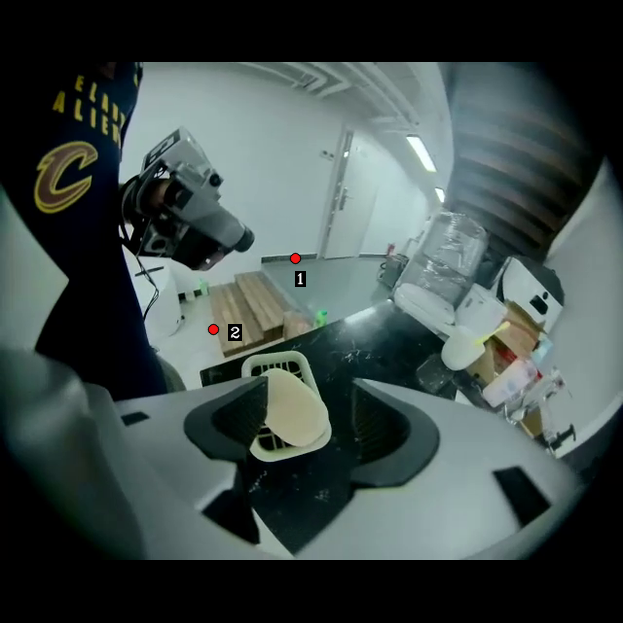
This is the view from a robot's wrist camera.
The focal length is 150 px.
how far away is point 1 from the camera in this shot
Approx. 2.11 m

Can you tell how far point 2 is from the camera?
Approx. 1.29 m

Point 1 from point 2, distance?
Approx. 1.45 m

